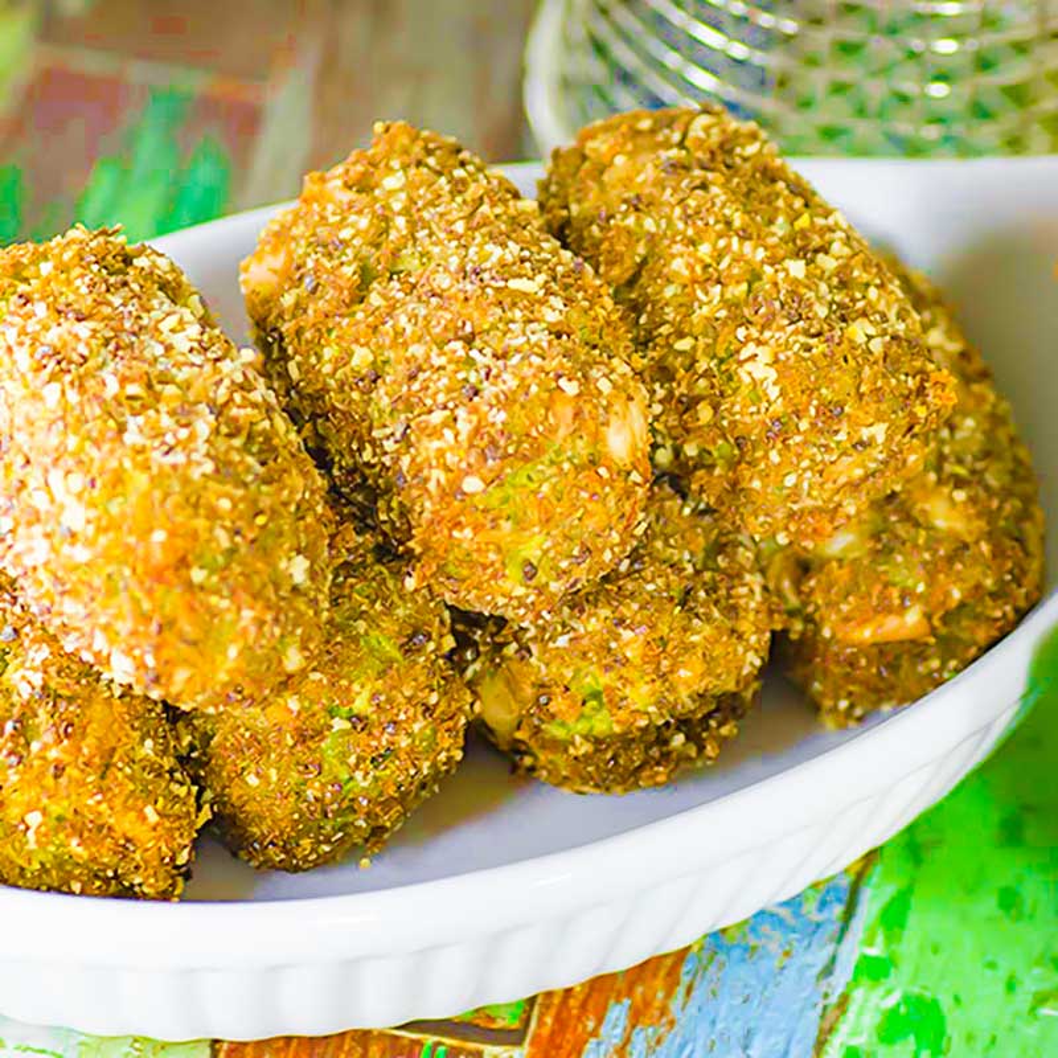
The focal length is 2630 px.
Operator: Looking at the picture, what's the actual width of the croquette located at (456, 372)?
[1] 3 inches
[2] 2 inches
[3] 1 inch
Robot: 2
